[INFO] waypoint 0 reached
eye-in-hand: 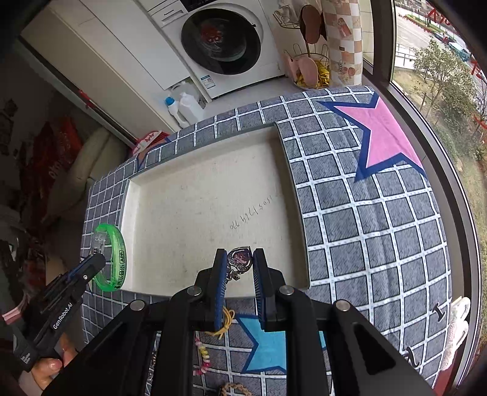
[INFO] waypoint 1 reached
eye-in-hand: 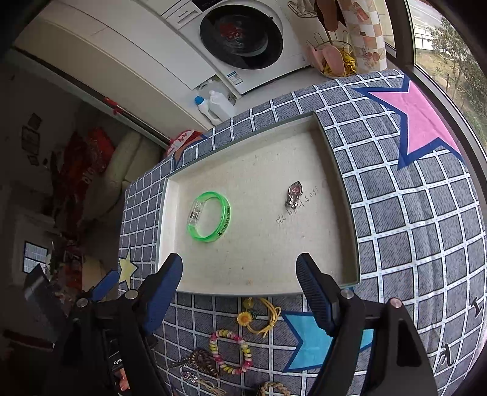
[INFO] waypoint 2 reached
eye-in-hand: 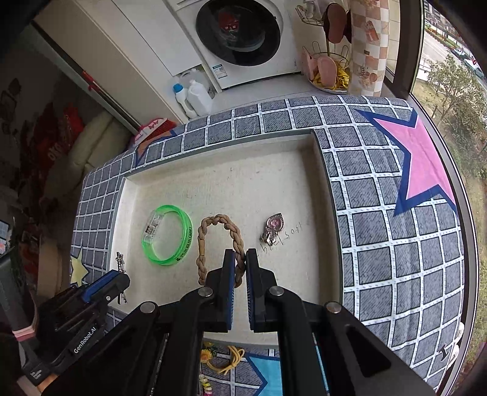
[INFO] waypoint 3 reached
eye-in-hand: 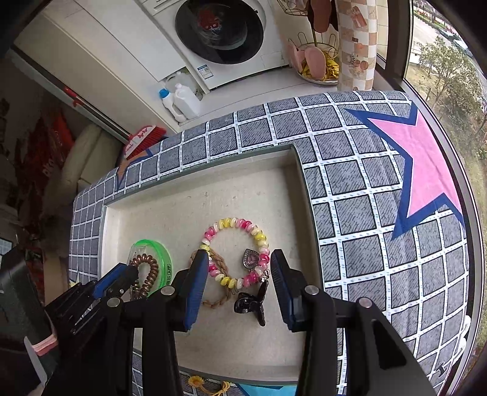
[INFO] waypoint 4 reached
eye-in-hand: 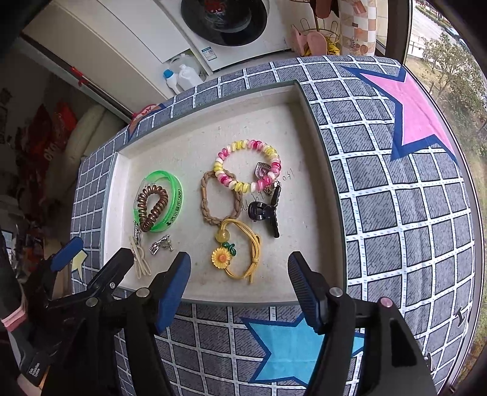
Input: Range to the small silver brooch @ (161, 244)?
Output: 8.0 inches
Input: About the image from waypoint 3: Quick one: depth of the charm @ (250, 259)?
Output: 6.5 inches
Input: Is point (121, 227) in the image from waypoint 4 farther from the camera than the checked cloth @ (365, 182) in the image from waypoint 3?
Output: yep
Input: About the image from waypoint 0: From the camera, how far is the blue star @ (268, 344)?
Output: 6.8 inches
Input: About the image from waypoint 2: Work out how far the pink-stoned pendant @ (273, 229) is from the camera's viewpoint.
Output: 7.3 inches
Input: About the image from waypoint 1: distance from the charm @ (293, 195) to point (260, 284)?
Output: 4.5 inches
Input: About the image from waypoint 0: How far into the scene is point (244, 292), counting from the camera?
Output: 8.0 inches
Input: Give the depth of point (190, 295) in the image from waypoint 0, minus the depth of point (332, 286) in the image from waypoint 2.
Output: -2.9 inches
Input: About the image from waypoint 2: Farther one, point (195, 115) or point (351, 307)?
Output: point (195, 115)
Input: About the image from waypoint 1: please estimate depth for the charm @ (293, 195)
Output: 8.6 inches
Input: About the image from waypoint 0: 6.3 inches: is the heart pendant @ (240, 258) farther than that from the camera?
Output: nope
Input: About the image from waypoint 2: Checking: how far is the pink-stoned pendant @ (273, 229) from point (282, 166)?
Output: 3.0 inches
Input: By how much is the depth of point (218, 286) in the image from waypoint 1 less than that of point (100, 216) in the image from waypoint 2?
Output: 2.9 inches
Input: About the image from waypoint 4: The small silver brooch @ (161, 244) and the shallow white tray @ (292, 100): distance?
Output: 8.9 inches
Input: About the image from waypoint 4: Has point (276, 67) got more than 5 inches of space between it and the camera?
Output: yep
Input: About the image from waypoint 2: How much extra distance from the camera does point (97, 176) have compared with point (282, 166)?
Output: 6.4 inches
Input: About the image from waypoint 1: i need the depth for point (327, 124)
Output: 8.9 inches
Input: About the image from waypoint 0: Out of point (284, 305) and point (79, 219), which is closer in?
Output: point (284, 305)
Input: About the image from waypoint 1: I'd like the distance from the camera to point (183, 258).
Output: 11.7 inches
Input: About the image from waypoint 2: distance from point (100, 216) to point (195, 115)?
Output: 42.5 inches
